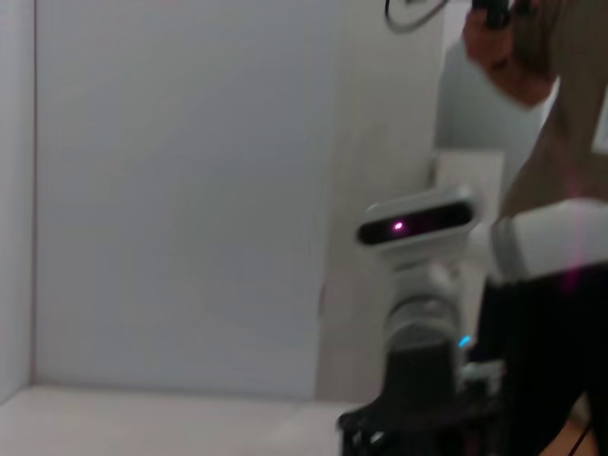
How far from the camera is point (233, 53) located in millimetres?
782

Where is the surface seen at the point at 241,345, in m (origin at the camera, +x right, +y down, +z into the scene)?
(-0.080, 0.164, 0.826)

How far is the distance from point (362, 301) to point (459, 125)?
1.547 meters

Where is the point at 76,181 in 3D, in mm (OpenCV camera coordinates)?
(-301, -66, 793)

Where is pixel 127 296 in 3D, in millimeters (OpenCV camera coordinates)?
(-237, 93, 812)

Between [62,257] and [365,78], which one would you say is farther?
[365,78]

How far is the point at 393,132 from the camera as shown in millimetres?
1773

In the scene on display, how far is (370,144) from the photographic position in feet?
5.674

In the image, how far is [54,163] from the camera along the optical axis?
78.9 centimetres

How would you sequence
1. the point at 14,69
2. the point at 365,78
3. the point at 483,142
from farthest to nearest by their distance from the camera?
the point at 483,142 > the point at 365,78 > the point at 14,69

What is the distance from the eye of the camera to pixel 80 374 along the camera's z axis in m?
0.815

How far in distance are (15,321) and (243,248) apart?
31.0 centimetres

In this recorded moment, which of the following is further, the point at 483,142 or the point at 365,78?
the point at 483,142

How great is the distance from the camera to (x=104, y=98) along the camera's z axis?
78.3 cm

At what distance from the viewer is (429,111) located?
1846mm

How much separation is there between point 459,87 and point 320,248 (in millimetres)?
2122

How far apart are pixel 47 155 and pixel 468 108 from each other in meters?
2.221

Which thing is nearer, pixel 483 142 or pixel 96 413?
pixel 96 413

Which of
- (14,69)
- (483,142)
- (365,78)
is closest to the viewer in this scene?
(14,69)

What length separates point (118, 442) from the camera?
0.683 m

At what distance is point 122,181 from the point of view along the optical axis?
79.6cm

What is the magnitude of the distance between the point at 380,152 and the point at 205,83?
1.034 metres

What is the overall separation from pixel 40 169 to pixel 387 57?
123.5cm
